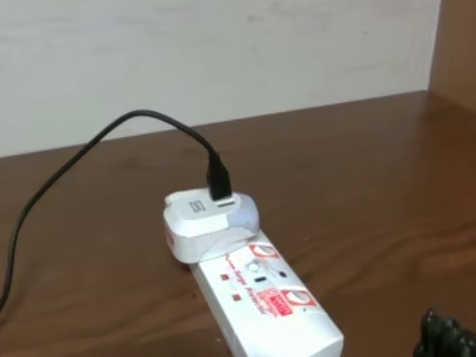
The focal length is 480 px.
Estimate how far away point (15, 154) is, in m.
0.61
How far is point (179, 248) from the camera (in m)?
0.36
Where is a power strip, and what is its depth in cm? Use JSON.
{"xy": [282, 334], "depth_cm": 28.6}
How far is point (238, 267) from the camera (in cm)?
34.2
